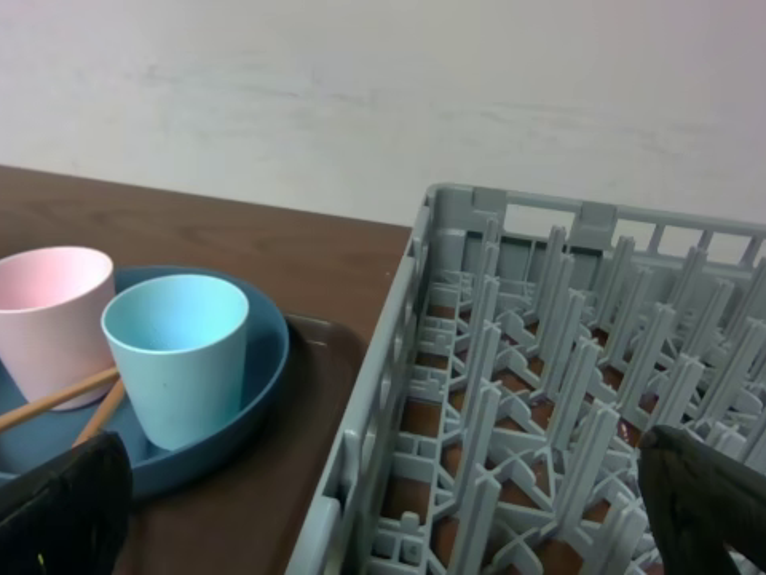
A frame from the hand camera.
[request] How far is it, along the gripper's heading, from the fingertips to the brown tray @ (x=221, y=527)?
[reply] The brown tray @ (x=221, y=527): 11.9 cm.
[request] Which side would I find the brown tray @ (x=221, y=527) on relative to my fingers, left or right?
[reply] Easy: left.
